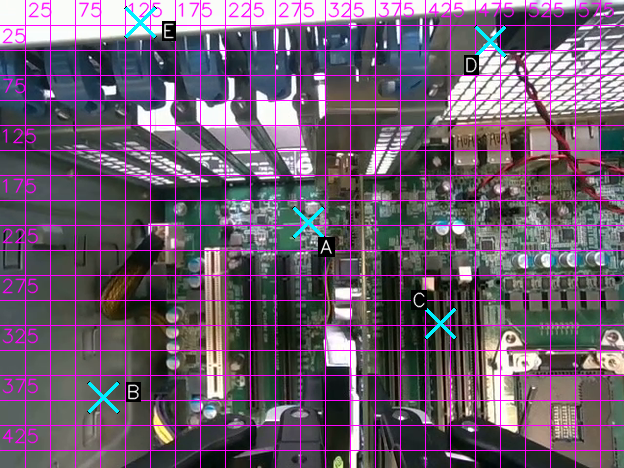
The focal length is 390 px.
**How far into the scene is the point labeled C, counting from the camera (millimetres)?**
212 mm

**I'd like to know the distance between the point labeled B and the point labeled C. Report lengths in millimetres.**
177 mm

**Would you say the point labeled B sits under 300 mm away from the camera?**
yes

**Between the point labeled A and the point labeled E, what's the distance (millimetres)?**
158 mm

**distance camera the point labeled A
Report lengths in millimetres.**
232 mm

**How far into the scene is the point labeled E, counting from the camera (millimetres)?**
83 mm

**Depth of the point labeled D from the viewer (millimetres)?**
121 mm

